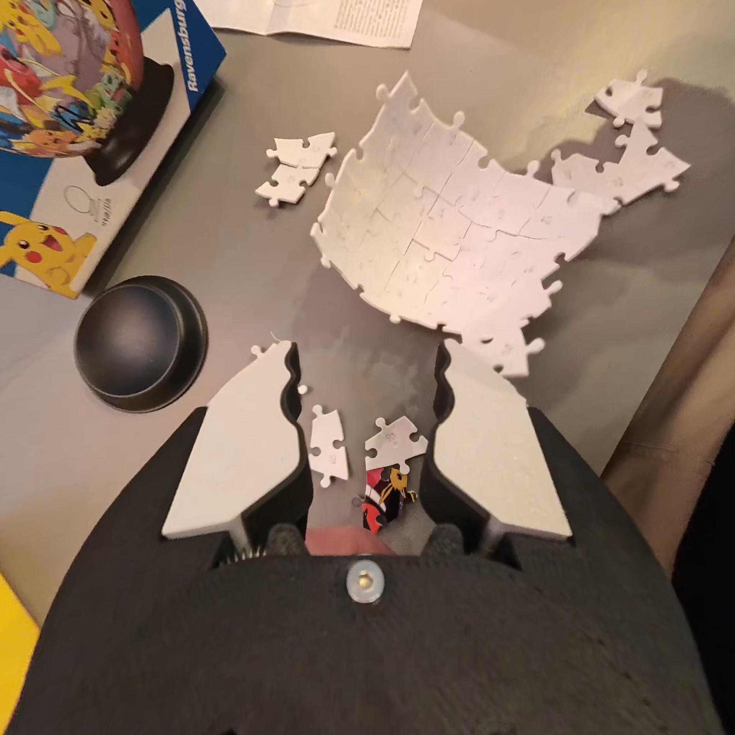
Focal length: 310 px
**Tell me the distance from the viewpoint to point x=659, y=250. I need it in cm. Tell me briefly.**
Relative to the camera, point x=659, y=250 sits at a depth of 17.5 centimeters.

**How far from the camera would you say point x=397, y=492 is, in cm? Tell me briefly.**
The estimated depth of point x=397, y=492 from the camera is 17.4 centimeters.

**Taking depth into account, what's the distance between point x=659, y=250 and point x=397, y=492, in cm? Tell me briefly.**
The straight-line distance between point x=659, y=250 and point x=397, y=492 is 20.1 centimeters.

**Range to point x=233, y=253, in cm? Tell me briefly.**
From the lens, point x=233, y=253 is about 20.4 centimeters away.

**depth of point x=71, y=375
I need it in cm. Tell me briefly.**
The camera is separated from point x=71, y=375 by 20.8 centimeters.

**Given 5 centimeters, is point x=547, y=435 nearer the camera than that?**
no

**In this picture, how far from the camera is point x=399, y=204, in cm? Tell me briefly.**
The camera sees point x=399, y=204 at a depth of 16.3 centimeters.

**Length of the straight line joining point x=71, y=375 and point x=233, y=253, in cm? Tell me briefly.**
The distance from point x=71, y=375 to point x=233, y=253 is 13.8 centimeters.

